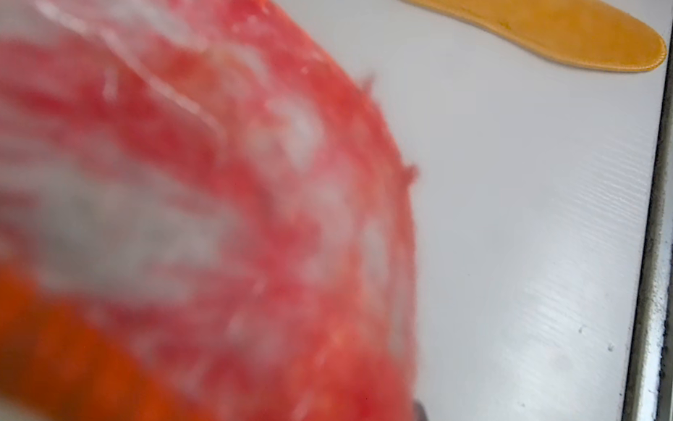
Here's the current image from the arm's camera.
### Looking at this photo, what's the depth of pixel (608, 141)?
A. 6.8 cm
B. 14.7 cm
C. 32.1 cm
C

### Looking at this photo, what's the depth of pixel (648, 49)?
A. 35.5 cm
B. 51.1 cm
A

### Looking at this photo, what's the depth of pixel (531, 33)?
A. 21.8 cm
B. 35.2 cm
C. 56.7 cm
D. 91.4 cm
B

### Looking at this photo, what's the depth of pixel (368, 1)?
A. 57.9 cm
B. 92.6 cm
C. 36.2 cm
C

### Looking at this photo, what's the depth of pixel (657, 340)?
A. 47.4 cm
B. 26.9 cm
B

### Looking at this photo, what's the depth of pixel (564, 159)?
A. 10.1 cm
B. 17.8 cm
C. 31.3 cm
C

